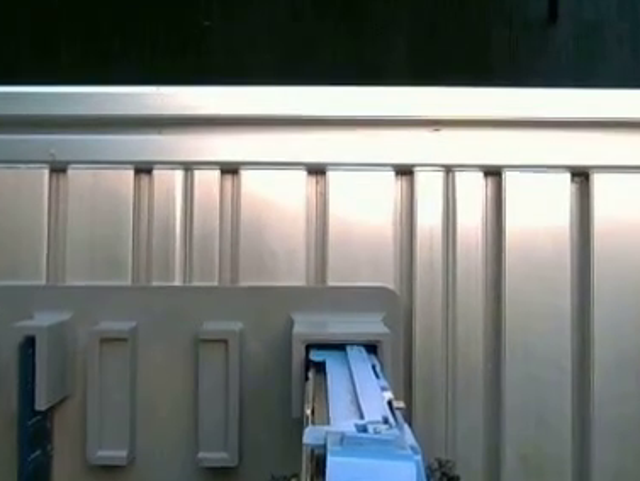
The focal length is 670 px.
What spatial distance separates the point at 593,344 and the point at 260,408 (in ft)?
0.497

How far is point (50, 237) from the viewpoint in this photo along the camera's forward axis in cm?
30.1

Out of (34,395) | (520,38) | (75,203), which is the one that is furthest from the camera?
(520,38)

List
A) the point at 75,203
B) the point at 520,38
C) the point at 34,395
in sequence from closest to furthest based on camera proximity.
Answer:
the point at 34,395, the point at 75,203, the point at 520,38

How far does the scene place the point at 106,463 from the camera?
0.287 m

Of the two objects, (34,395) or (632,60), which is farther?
(632,60)

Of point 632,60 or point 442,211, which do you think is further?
point 632,60

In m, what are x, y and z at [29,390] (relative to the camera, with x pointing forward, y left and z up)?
(0.274, 0.119, -0.061)

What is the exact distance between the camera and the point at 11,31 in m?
1.083

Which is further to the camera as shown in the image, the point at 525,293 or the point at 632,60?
the point at 632,60

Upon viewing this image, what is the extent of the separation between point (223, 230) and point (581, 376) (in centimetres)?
17.4

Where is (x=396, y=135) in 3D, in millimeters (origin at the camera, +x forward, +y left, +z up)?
(304, -34, 48)

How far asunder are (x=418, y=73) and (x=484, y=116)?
0.788 meters

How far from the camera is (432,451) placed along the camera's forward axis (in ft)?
0.999

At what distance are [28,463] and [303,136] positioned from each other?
180 mm

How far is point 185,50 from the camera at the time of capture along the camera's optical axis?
107.1 centimetres

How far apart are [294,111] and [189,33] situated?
84.4 centimetres

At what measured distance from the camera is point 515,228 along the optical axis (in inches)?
12.01

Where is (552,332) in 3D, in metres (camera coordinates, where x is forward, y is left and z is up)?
(0.307, -0.105, -0.041)

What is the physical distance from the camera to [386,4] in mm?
1066

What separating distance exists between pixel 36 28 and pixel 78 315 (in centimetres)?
95.0

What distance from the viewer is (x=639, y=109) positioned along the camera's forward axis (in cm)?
30.5

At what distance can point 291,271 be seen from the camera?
0.995 ft
